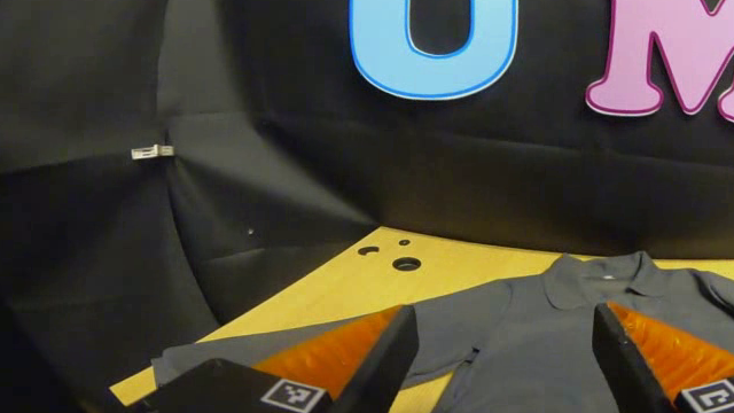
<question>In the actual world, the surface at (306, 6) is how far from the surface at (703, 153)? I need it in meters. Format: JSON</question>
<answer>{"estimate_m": 0.744}</answer>
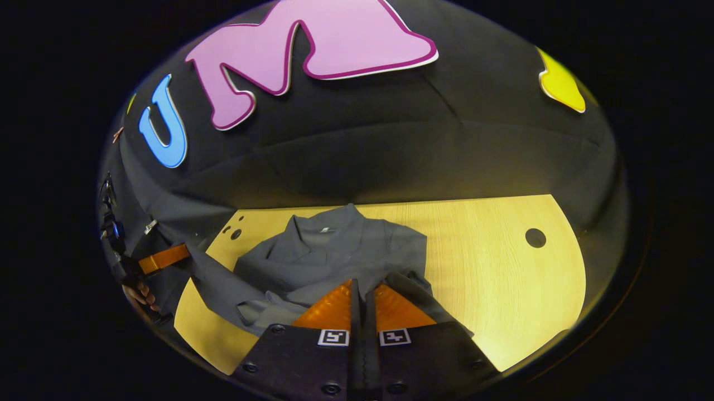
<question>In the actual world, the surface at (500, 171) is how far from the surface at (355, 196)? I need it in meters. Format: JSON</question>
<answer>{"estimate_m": 0.318}</answer>
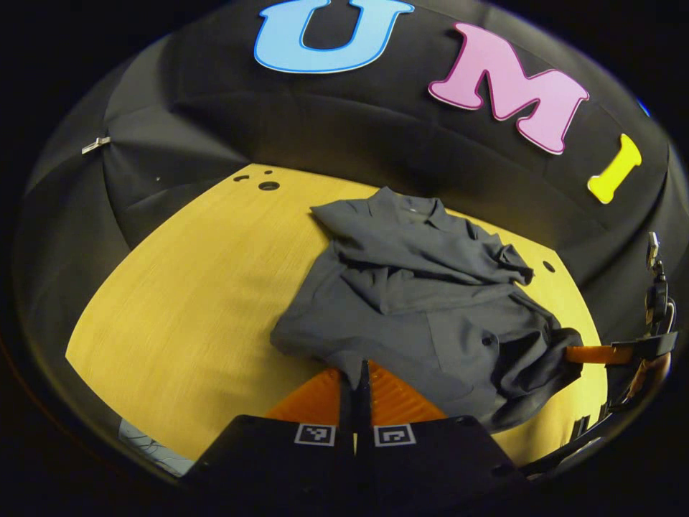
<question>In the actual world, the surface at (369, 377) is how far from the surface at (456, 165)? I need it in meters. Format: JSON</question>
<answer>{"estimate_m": 0.539}</answer>
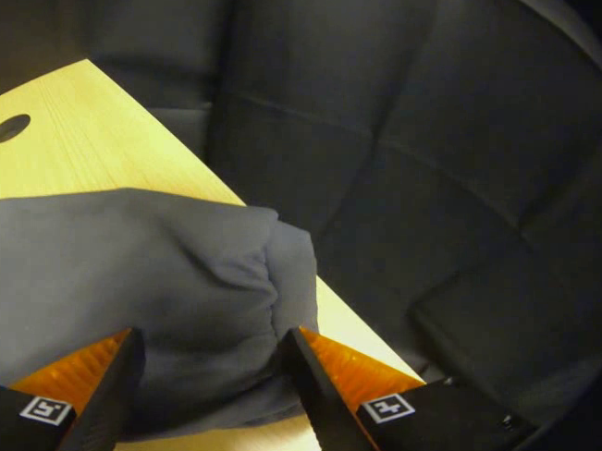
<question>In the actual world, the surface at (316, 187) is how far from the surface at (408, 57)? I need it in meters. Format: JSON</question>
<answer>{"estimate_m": 0.256}</answer>
